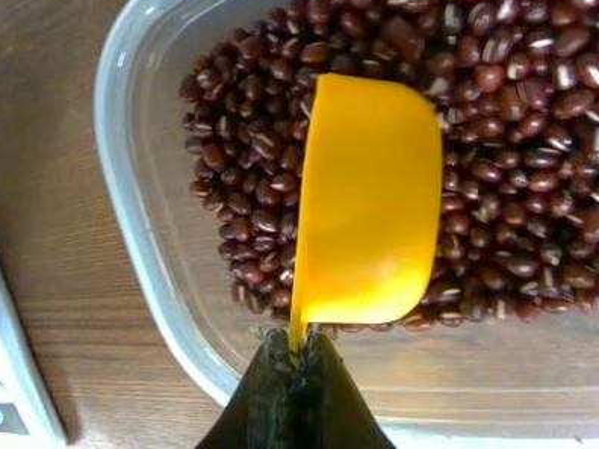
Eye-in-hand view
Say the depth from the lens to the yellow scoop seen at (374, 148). The depth is 10.3 centimetres.
